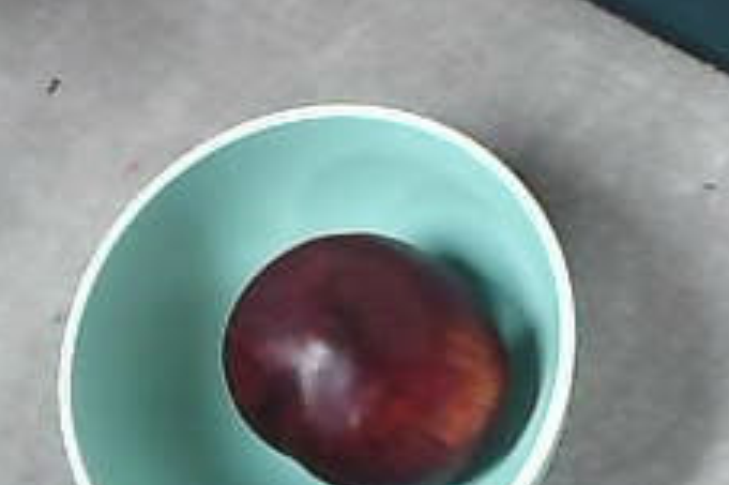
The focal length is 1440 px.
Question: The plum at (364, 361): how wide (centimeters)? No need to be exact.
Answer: 7 cm

